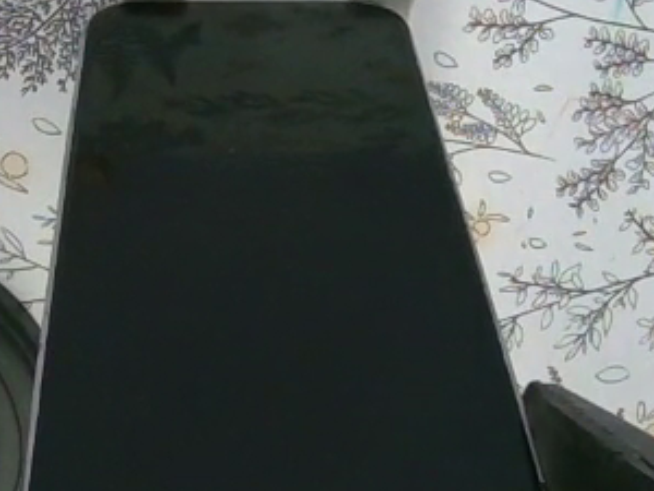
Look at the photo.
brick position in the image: Not found
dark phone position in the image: (x=282, y=321)
